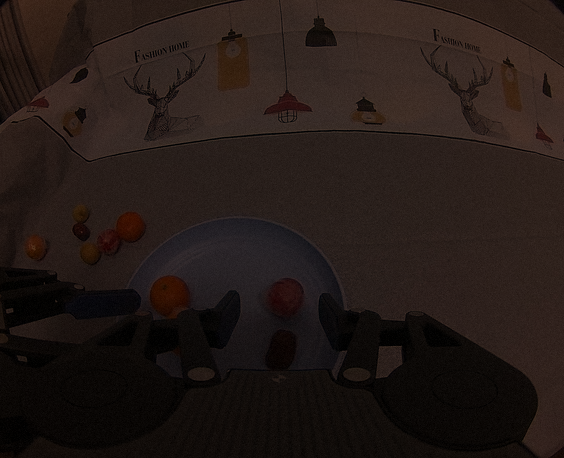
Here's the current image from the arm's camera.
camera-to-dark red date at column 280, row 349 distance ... 19 cm.
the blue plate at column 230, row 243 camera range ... 26 cm.
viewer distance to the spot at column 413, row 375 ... 5 cm.
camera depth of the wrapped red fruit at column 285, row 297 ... 20 cm.
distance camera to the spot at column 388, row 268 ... 24 cm.
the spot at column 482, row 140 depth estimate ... 36 cm.
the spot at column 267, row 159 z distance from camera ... 36 cm.
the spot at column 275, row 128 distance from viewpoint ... 40 cm.
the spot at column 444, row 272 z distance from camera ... 22 cm.
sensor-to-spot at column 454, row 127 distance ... 38 cm.
